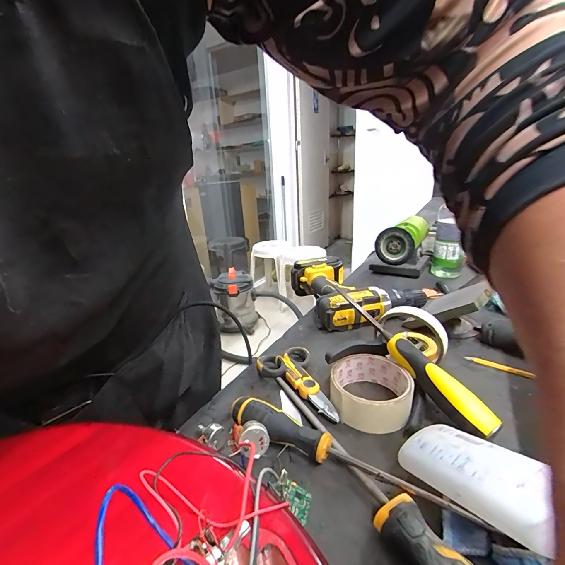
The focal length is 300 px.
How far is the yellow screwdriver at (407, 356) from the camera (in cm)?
36.9
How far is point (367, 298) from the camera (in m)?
0.550
